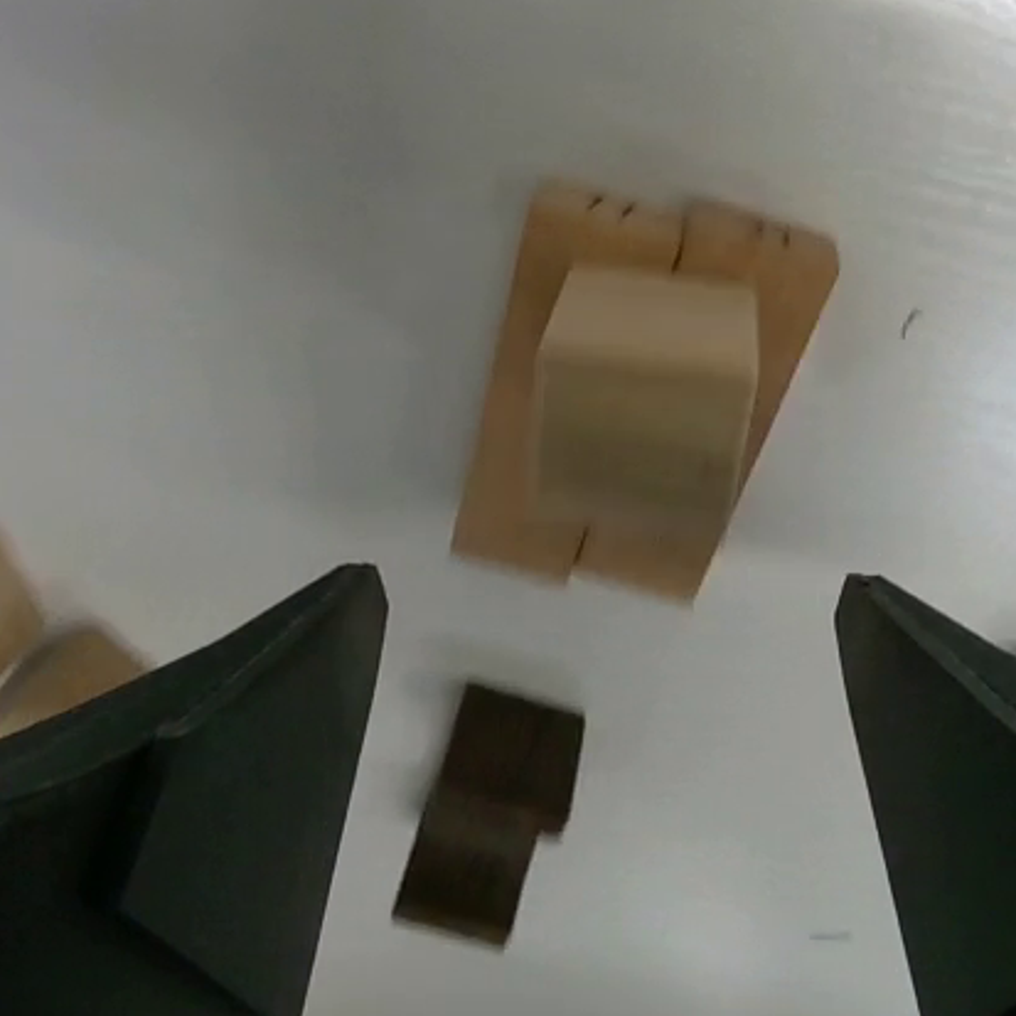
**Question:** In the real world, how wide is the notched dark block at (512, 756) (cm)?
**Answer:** 2.9 centimeters

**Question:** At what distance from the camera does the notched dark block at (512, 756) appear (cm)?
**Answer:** 21.5 centimeters

